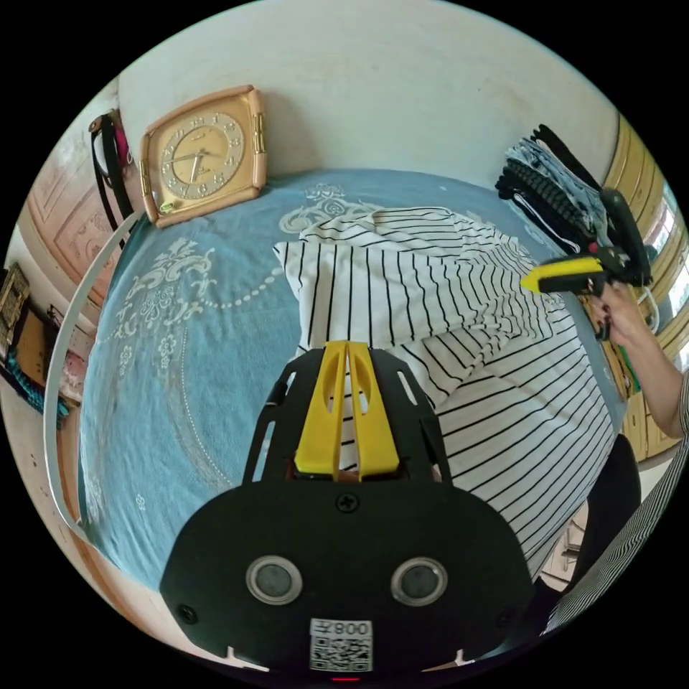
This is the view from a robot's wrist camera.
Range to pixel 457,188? 0.513 meters
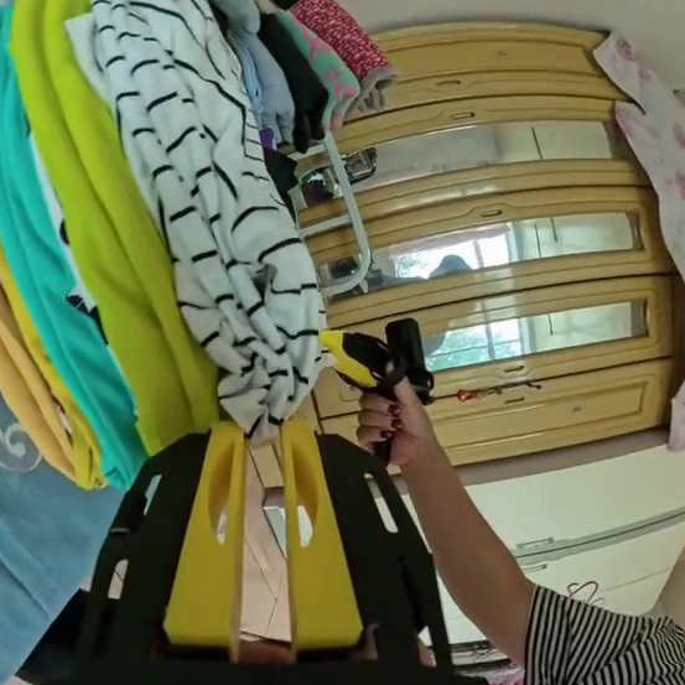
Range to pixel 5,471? 0.146 meters
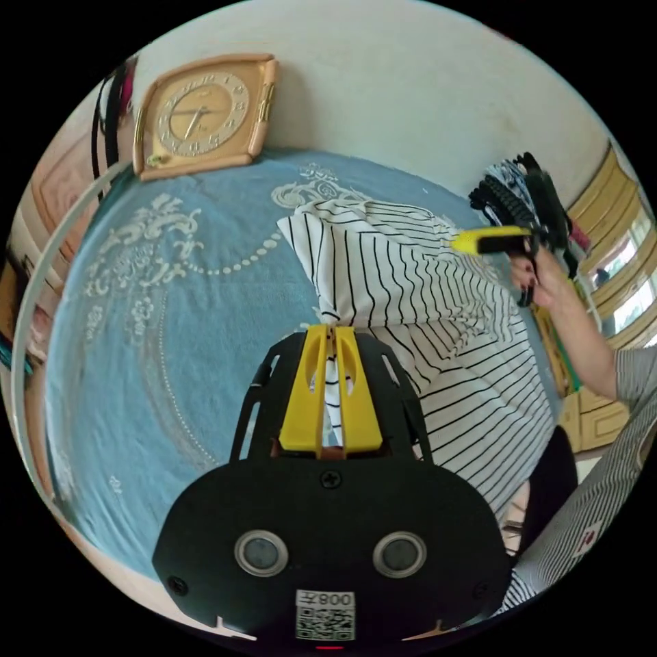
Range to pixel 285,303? 0.248 meters
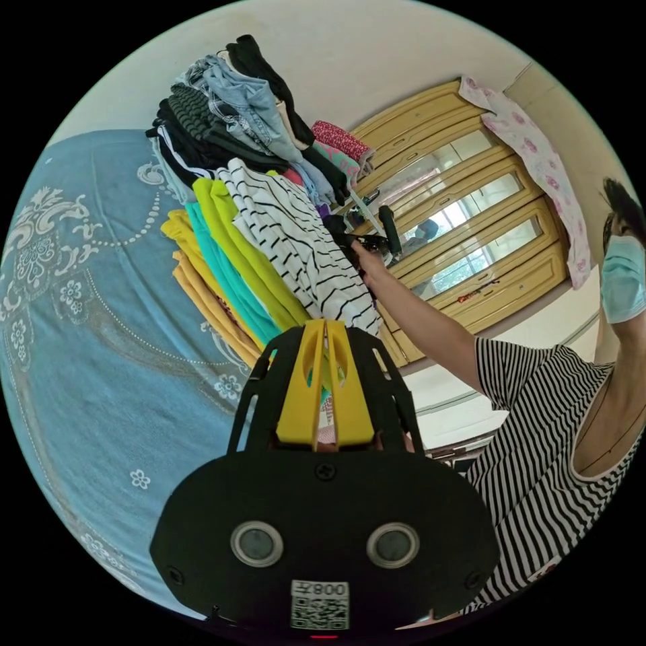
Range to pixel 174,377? 0.209 meters
